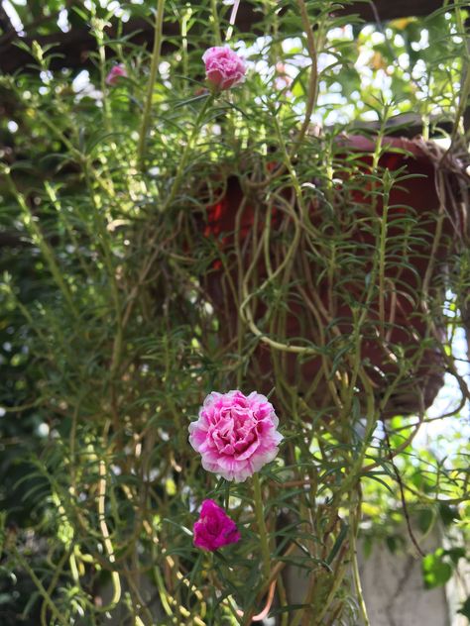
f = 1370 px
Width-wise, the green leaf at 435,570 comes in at 3.4 centimeters.
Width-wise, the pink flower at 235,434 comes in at 4.4 centimeters.
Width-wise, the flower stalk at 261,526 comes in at 0.4 centimeters.
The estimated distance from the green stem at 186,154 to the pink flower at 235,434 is 23.1 centimeters.
